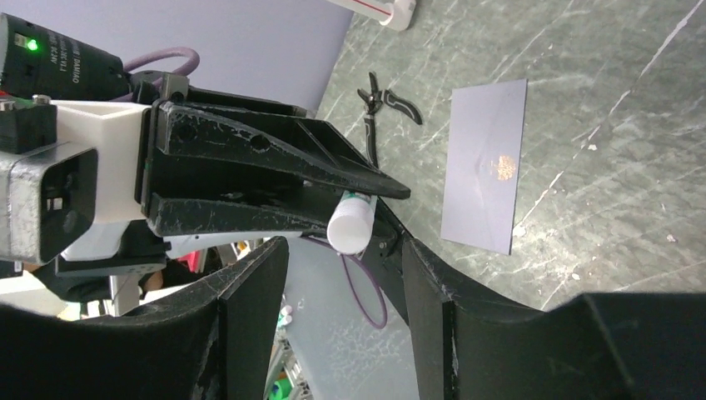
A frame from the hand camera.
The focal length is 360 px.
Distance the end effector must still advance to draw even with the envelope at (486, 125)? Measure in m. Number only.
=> 0.30
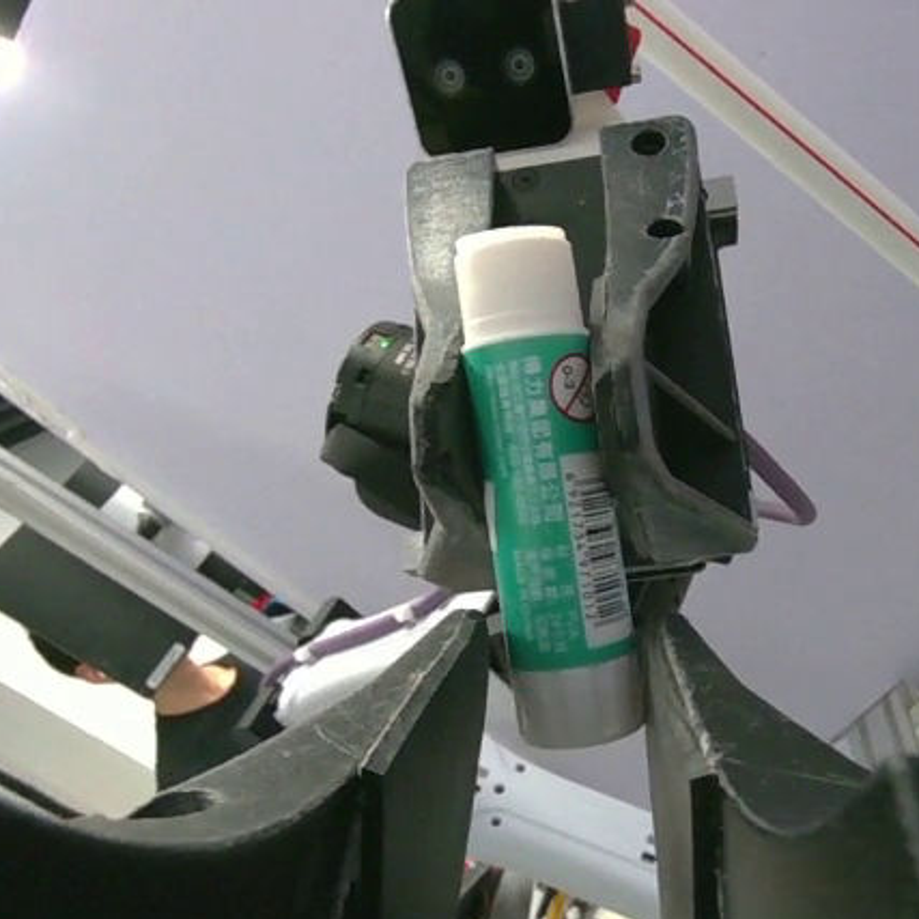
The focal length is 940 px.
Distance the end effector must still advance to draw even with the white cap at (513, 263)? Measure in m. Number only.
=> 0.03
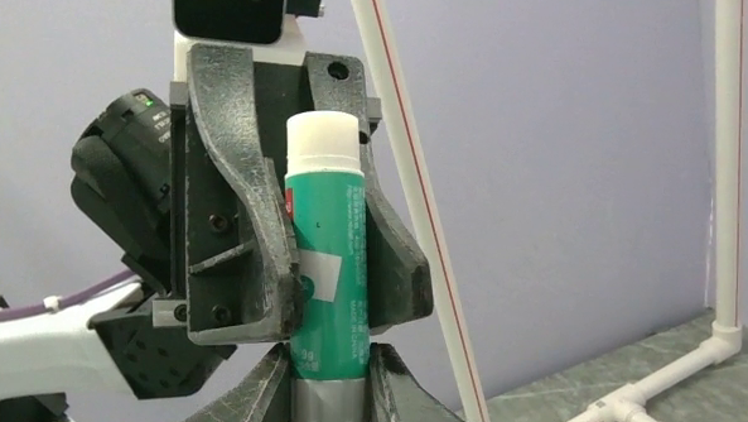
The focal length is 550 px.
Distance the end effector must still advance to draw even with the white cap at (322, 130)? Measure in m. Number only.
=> 0.03
